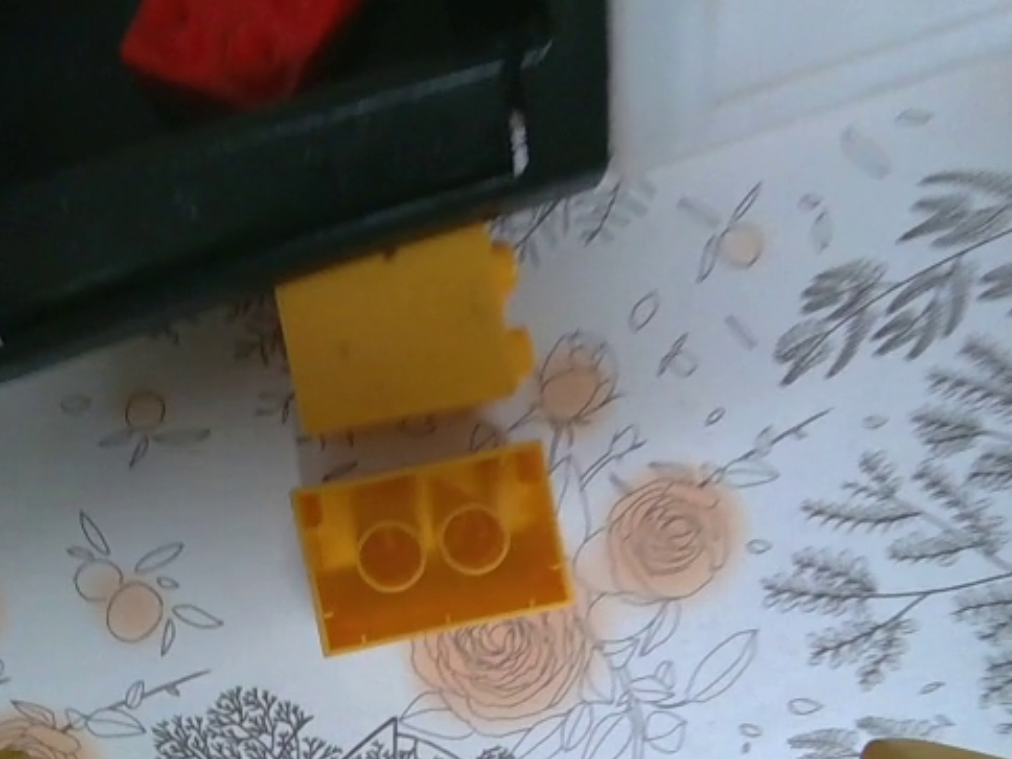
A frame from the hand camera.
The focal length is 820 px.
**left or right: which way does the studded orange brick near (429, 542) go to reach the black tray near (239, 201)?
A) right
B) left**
B

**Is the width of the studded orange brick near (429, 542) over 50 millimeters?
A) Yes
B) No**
B

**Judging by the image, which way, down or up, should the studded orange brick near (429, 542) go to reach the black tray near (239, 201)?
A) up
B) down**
A

